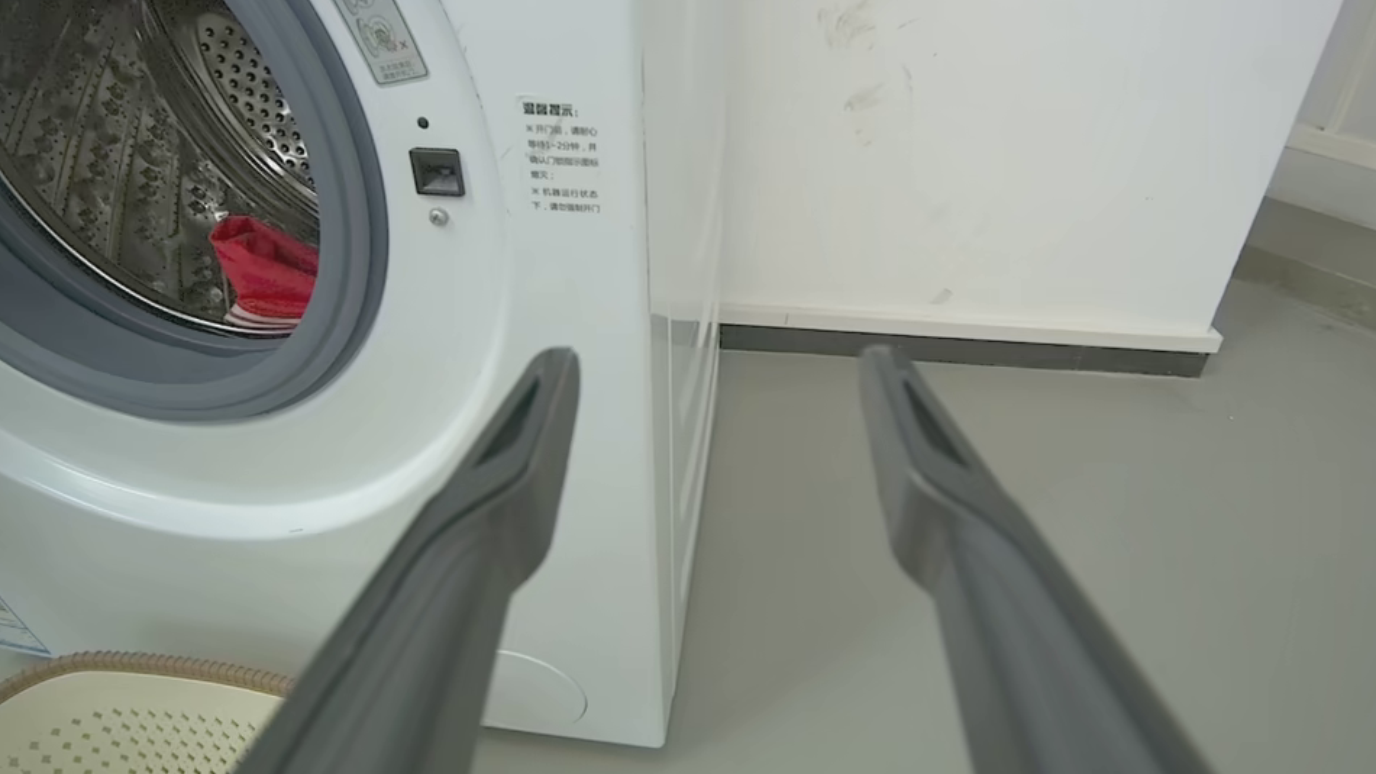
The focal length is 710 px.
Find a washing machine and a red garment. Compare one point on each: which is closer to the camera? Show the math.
Washing machine: pixel (323, 29), depth ≈ 30.3 cm
Red garment: pixel (271, 261), depth ≈ 50.4 cm
Comparison: 30.3 < 50.4
Answer: washing machine
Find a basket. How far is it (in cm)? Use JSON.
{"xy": [97, 747], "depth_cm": 49.5}
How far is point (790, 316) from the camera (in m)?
1.032
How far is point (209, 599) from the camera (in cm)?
50.5
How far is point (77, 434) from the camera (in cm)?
45.8
